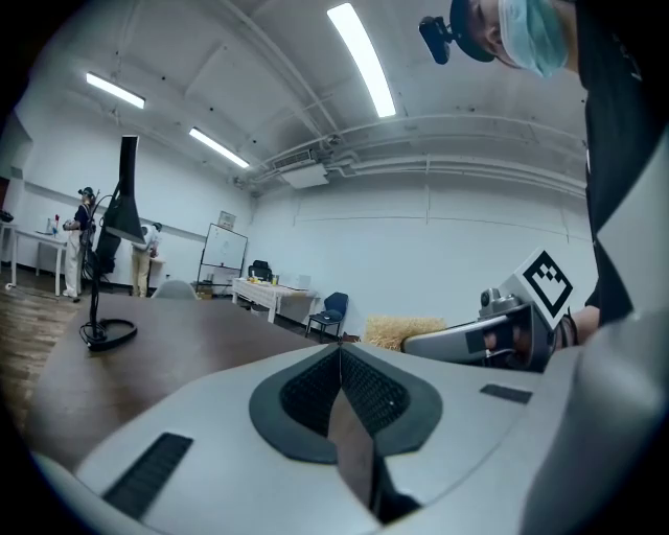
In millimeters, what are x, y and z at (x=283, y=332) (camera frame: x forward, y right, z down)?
(638, -226, 294)

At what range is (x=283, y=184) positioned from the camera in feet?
11.859

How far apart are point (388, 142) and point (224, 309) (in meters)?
2.808

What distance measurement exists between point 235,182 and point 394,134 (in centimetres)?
355.6

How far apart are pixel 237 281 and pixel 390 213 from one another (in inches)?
101.15

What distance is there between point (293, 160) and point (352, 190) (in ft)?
3.920

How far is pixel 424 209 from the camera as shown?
2119mm

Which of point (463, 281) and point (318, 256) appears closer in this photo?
point (463, 281)

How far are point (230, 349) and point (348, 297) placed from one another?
2.118 m

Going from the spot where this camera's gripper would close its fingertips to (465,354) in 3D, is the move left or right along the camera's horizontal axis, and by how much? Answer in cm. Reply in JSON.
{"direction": "right", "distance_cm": 10.7}

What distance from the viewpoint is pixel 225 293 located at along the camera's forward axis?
3505 millimetres

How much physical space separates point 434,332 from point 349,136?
3127mm

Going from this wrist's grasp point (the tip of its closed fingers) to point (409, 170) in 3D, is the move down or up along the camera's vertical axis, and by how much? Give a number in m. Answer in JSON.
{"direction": "up", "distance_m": 1.435}

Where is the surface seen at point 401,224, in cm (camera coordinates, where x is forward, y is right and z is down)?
(224.9, 100.0, -62.6)

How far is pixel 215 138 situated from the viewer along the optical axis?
2.079 metres

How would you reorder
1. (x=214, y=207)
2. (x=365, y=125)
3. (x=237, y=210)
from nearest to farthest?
1. (x=365, y=125)
2. (x=214, y=207)
3. (x=237, y=210)

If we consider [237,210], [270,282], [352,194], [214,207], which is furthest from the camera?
[237,210]

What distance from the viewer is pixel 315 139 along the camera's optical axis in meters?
1.953

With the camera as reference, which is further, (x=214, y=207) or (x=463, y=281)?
(x=214, y=207)

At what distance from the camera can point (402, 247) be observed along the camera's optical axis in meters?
2.193

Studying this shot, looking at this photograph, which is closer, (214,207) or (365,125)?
(365,125)

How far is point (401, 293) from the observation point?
82.59 inches

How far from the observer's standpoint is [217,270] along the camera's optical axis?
3326mm

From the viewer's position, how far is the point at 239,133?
219.1cm

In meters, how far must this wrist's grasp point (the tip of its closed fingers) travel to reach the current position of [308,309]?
2.776

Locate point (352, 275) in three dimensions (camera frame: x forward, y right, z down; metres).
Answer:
(2.471, 0.267, 0.157)

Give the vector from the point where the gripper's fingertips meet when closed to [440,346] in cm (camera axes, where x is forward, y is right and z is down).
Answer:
(0.5, 8.4, 1.8)
